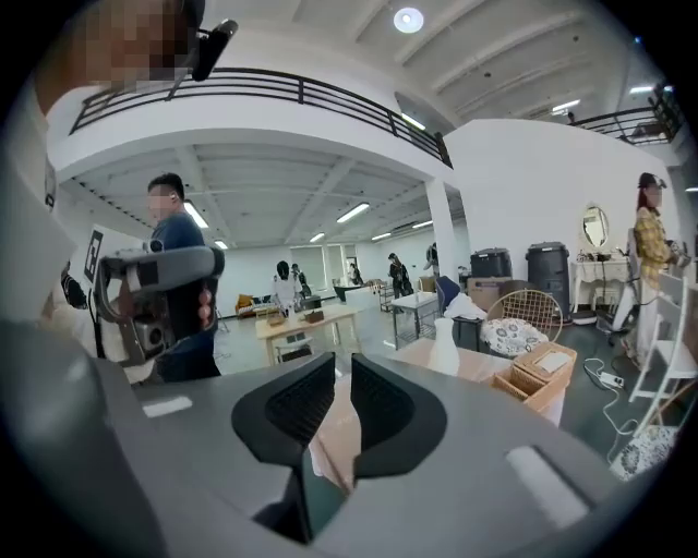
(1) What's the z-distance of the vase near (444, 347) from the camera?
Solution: 0.43 m
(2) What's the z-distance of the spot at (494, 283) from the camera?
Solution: 1.76 m
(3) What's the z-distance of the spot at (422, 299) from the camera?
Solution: 2.10 m
